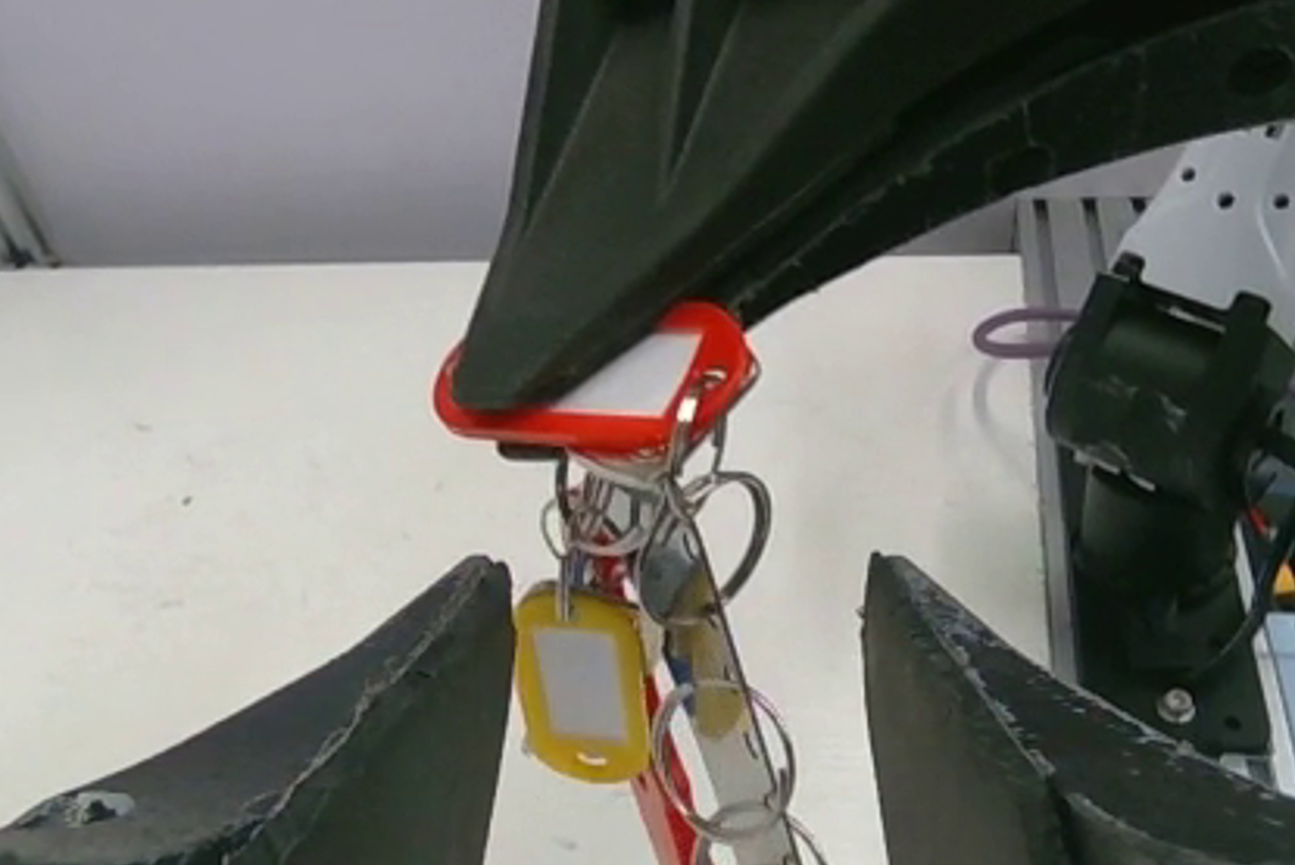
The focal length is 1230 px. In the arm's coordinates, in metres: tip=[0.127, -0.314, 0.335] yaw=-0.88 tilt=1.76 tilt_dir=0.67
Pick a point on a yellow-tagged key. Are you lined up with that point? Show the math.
Yellow-tagged key: pixel (581, 657)
Where the gripper would land if it went straight down: (723, 754)
Gap right in the picture ≈ -0.018 m
Gap up in the picture ≈ 0.005 m
Picture right, in the arm's axes = (cos(yaw), sin(yaw)) = (cos(-0.88), sin(-0.88)) = (0.637, -0.771)
Picture up, in the arm's axes = (-sin(yaw), cos(yaw)) = (0.771, 0.637)
Move = gap right · picture right + gap up · picture up = -0.018 · (0.637, -0.771) + 0.005 · (0.771, 0.637) = (-0.008, 0.017) m
Goal = tip + move = (0.127, -0.314) + (-0.008, 0.017) = (0.119, -0.297) m
Distance to move = √((-0.008)² + 0.017²) = 0.019 m
Lined up (within 0.02 m)? 0.019 < 0.02, so yes
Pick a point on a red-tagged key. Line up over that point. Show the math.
Red-tagged key: pixel (622, 407)
Where the gripper would land if it went straight down: (723, 754)
Gap right in the picture ≈ -0.006 m
Gap up in the picture ≈ 0.016 m
Picture right, in the arm's axes = (cos(yaw), sin(yaw)) = (cos(-0.88), sin(-0.88)) = (0.637, -0.771)
Picture up, in the arm's axes = (-sin(yaw), cos(yaw)) = (0.771, 0.637)
Move = gap right · picture right + gap up · picture up = -0.006 · (0.637, -0.771) + 0.016 · (0.771, 0.637) = (0.009, 0.015) m
Goal = tip + move = (0.127, -0.314) + (0.009, 0.015) = (0.136, -0.299) m
Distance to move = √(0.009² + 0.015²) = 0.017 m
Already lined up (within 0.02 m)? 0.017 < 0.02, so yes
